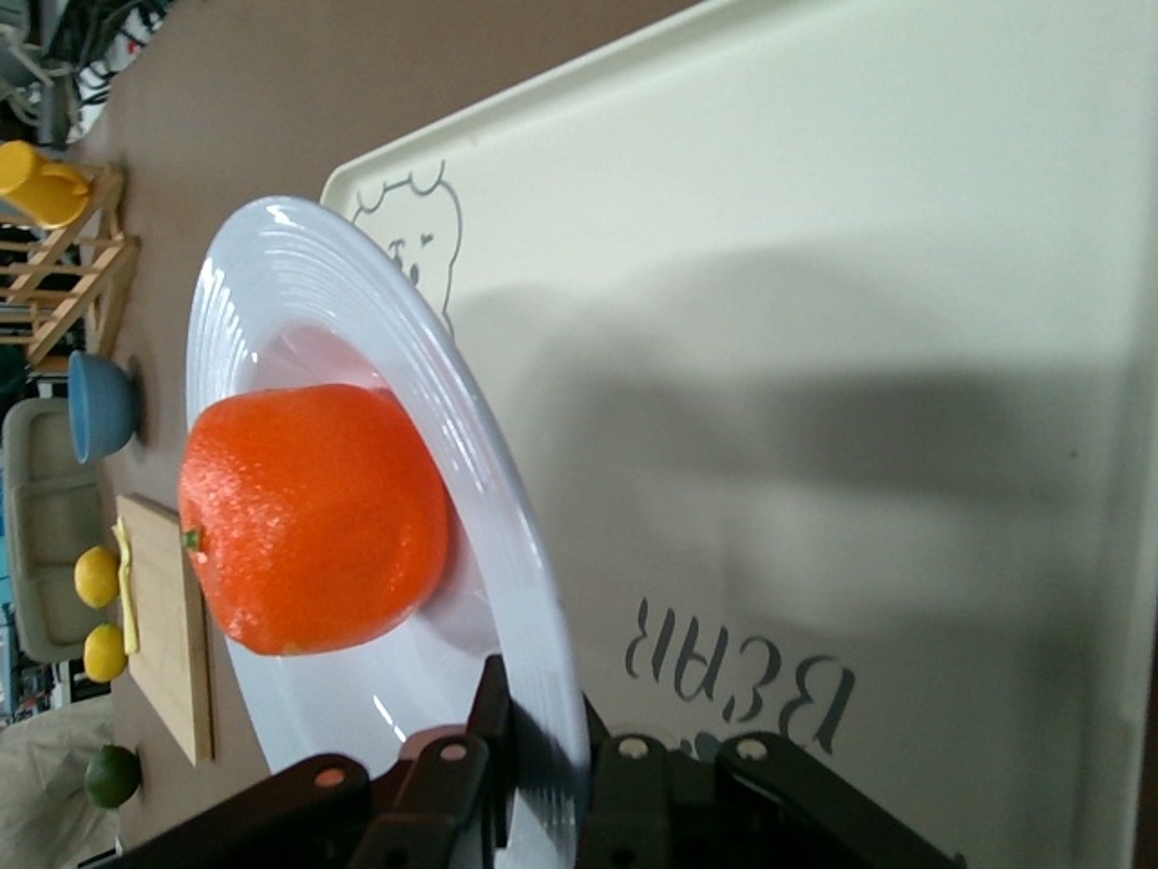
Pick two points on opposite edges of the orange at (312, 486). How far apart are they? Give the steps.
Real size ~ 6.7 cm
Opposite edges: (301, 389), (332, 651)
Size in pixels = sqrt((332 - 301)**2 + (651 - 389)**2) = 264 px
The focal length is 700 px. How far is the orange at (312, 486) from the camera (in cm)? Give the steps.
Depth = focal length * real size / size in pixels = 700 * 6.7 / 264 = 17.8 cm
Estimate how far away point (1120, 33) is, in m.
0.14
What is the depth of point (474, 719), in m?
0.13
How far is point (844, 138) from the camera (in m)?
0.18
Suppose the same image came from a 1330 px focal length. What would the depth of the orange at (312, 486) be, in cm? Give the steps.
Depth = focal length * real size / size in pixels = 1330 * 6.7 / 264 = 33.8 cm
